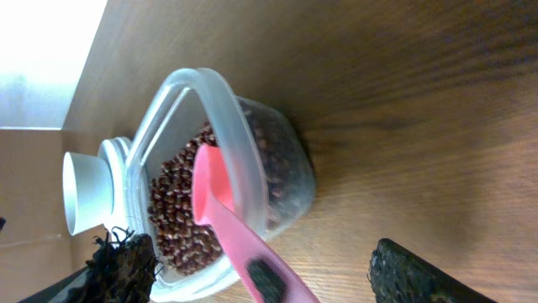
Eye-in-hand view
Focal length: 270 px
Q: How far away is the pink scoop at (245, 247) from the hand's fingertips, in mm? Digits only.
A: 9
